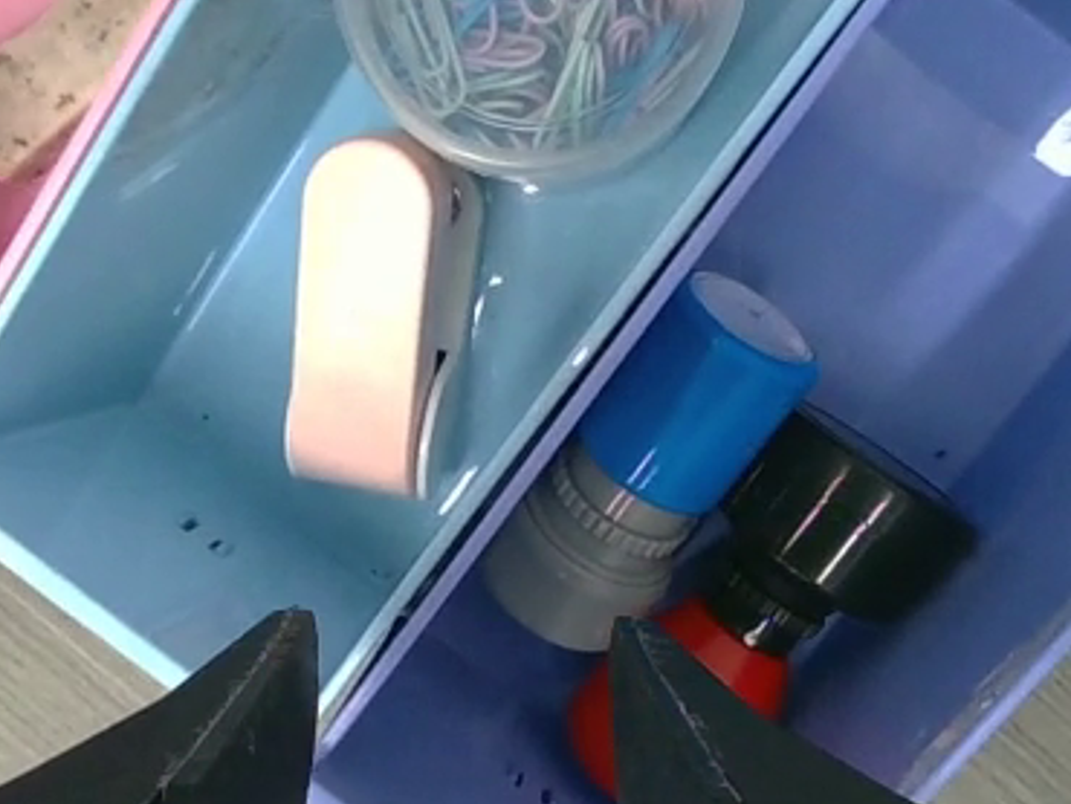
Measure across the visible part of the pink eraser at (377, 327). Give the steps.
True span ≈ 6.1 cm
Endpoints: (357, 488), (401, 137)
Apparent span = sqrt((401 - 357)^2 + (488 - 137)^2) = 354 px
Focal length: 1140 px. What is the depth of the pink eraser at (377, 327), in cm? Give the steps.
Depth = focal length * true span / apparent span = 1140 * 6.1 / 354 = 19.6 cm
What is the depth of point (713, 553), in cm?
20.9
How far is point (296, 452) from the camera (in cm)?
20.1
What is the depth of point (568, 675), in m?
0.229
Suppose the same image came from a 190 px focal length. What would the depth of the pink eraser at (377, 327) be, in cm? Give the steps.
Depth = focal length * true span / apparent span = 190 * 6.1 / 354 = 3.3 cm
